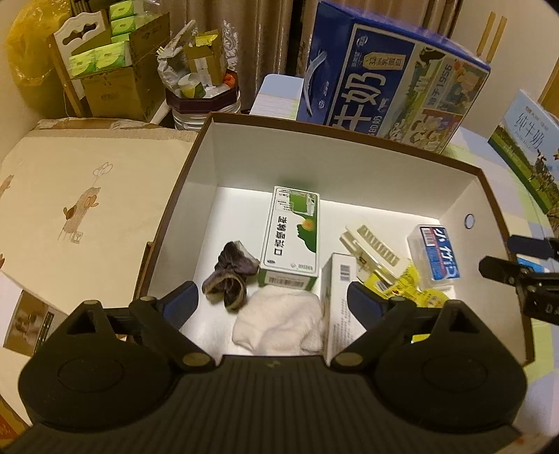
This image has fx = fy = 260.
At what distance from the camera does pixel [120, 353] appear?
Approximately 0.055 meters

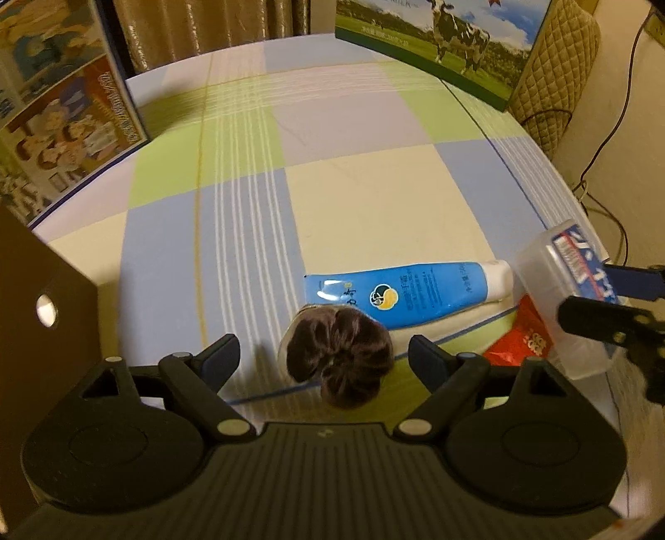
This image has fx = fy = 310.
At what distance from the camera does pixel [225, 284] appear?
Approximately 0.206 meters

